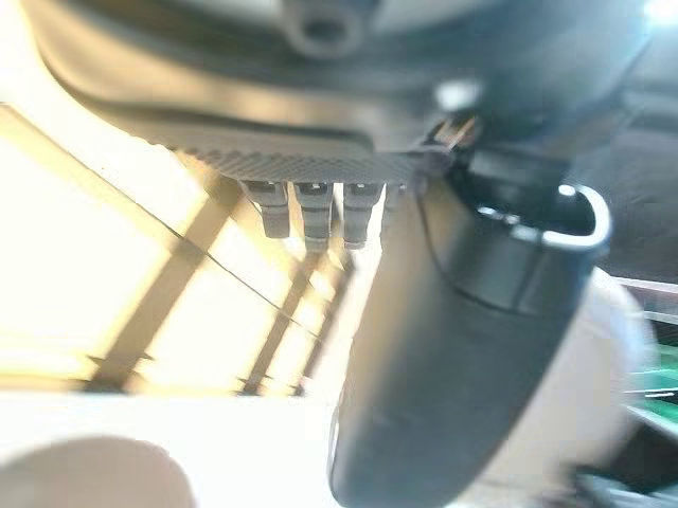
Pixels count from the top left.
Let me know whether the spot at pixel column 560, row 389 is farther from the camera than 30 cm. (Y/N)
N

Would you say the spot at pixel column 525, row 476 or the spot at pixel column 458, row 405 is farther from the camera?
Looks like the spot at pixel column 525, row 476.

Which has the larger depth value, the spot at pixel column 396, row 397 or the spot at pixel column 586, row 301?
I think the spot at pixel column 586, row 301.

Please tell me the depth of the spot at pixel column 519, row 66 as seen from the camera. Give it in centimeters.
4.5 cm.

